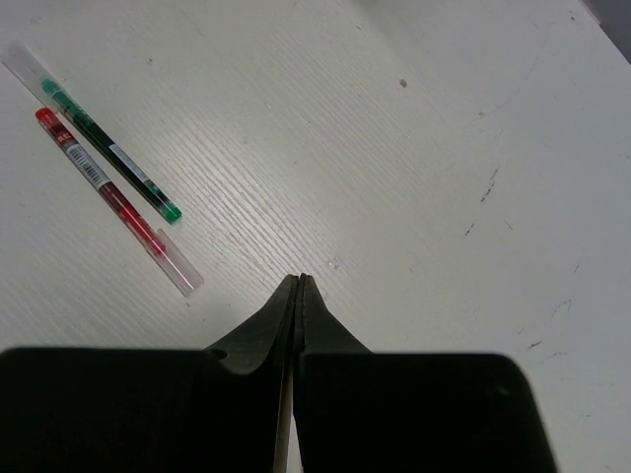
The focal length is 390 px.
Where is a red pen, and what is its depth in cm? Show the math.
Location: (165, 253)
Endpoints: (43, 108), (194, 288)
Size in the image = √((194 − 43)² + (288 − 108)²) = 235 px
Real size ≈ 14.2 cm
Distance from the camera = focal length × real size ÷ size in the image = 390 × 14.2 ÷ 235 = 23.6 cm
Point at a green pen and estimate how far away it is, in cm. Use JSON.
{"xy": [18, 59], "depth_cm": 23.5}
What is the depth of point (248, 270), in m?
0.26
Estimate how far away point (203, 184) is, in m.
0.26
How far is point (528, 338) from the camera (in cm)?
30.6
